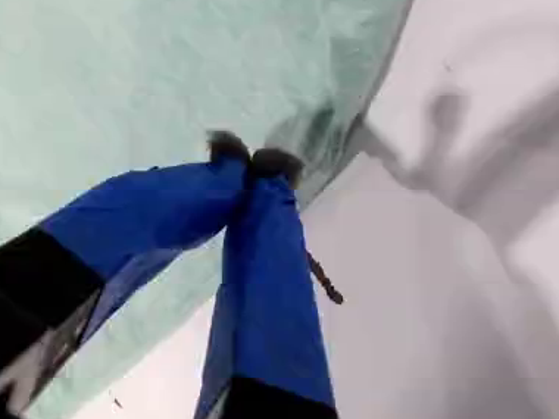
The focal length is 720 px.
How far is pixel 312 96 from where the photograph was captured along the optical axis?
0.16 meters

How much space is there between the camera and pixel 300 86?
0.543ft

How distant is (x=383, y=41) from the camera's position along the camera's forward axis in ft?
0.51

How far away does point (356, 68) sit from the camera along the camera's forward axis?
6.23 inches

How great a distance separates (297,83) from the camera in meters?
0.17
